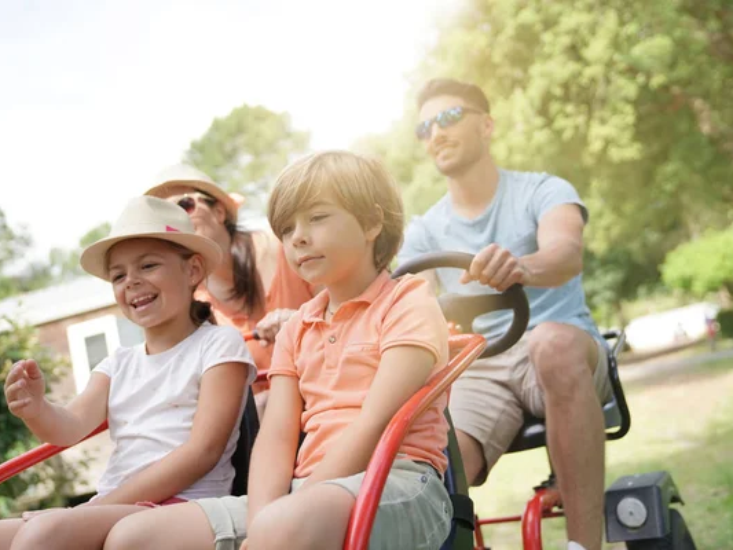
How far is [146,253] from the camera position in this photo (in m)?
2.41

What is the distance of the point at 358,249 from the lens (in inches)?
79.2

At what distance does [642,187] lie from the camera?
52.7ft

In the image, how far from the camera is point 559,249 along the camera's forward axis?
2.59 metres

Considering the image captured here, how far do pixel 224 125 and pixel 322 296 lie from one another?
3523 cm

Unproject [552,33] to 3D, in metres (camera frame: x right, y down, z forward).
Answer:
(2.97, -3.86, 14.79)

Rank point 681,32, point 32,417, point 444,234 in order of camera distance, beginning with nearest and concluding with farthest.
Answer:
point 32,417 < point 444,234 < point 681,32

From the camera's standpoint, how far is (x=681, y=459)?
7.24 metres

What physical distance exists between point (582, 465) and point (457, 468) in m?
0.60

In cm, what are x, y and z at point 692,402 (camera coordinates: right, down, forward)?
(380, 148, 1077)

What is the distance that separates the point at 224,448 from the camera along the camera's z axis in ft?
7.39

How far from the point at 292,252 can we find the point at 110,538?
2.25 ft

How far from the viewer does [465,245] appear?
10.2 feet

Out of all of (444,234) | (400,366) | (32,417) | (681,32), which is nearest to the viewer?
(400,366)

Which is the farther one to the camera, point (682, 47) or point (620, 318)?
point (620, 318)

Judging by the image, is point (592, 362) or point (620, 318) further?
point (620, 318)

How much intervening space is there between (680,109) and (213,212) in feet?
44.8

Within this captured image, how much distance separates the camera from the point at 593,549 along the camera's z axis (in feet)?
8.06

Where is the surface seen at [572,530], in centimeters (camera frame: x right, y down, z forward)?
(56, 69, 251)

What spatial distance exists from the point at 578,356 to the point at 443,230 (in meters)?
0.82

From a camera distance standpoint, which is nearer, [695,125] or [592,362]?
[592,362]

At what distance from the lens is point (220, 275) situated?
3263 millimetres

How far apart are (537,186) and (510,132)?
11.9m
